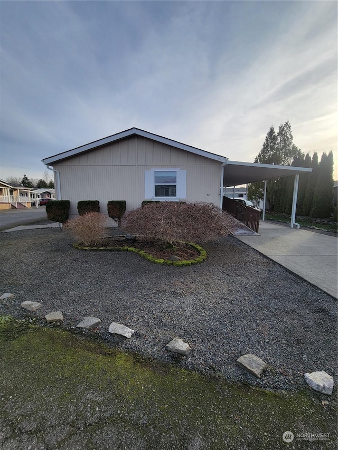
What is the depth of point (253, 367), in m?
1.60
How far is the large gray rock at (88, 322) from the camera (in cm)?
212.0
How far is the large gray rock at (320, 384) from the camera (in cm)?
147.5
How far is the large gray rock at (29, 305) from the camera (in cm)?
247.9
